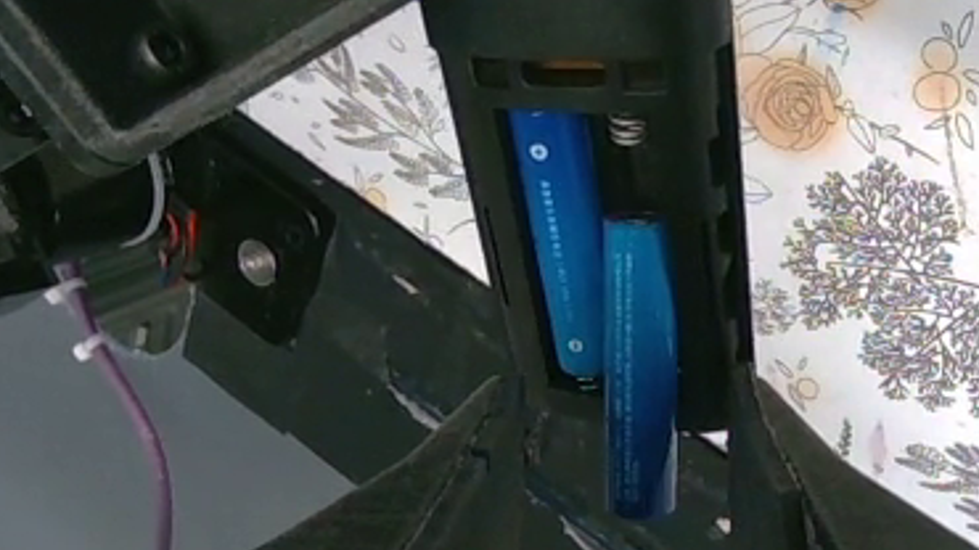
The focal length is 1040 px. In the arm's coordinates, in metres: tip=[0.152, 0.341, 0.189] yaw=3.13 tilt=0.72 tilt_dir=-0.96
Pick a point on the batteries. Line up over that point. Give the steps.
Batteries: pixel (636, 337)
Going straight down, the gripper lands at: (626, 401)
Offset right in the picture: about 0.003 m
Offset up in the picture: about 0.011 m
Picture right, in the arm's axes = (cos(yaw), sin(yaw)) = (cos(3.13), sin(3.13)) = (-1.000, 0.012)
Picture up, in the arm's axes = (-sin(yaw), cos(yaw)) = (-0.012, -1.000)
Move = offset right * picture right + offset up * picture up = 0.003 * (-1.000, 0.012) + 0.011 * (-0.012, -1.000) = (-0.003, -0.011) m
Goal = tip + move = (0.152, 0.341) + (-0.003, -0.011) = (0.149, 0.330) m
Length of the move = sqrt((-0.003)^2 + (-0.011)^2) = 0.011 m
Lined up before the move (within 0.02 m)? 0.011 < 0.02, so yes
